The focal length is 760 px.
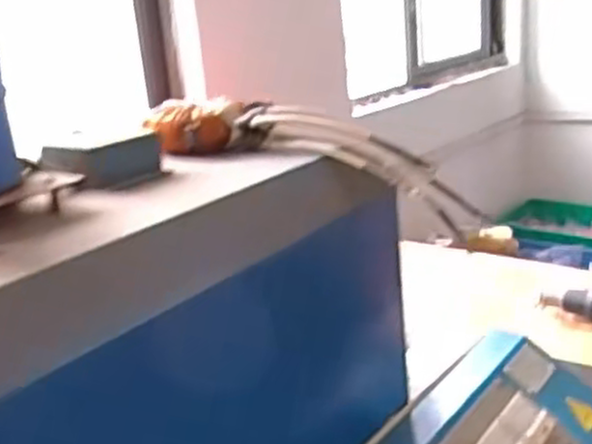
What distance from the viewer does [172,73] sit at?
6.756 ft

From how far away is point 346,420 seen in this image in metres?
0.871

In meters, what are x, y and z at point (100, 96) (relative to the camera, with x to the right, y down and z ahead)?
(-0.498, -0.322, 1.929)

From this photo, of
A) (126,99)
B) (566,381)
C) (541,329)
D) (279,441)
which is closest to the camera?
(279,441)

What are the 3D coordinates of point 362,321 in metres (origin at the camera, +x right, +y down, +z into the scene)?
(0.076, 0.114, 0.865)

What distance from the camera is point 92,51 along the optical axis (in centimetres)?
191.6

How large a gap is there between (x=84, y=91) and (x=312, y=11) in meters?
0.850

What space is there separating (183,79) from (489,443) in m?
1.465

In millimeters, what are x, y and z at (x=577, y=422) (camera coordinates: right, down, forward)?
(354, 251, 951)

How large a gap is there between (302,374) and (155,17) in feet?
4.839

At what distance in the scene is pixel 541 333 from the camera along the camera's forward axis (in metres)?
1.669

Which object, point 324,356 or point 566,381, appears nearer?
point 324,356

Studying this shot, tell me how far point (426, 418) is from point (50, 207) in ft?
1.582

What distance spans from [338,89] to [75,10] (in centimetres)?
96.1

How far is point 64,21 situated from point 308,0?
2.750 feet

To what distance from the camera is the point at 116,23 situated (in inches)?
77.55

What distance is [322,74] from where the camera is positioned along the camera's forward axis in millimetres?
2494

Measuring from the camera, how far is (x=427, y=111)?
2863 millimetres

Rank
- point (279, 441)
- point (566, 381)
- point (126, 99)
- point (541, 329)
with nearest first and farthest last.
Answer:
point (279, 441), point (566, 381), point (541, 329), point (126, 99)

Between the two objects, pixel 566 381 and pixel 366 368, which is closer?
pixel 366 368

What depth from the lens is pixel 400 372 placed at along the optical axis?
898 millimetres

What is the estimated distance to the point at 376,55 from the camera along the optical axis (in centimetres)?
290.9
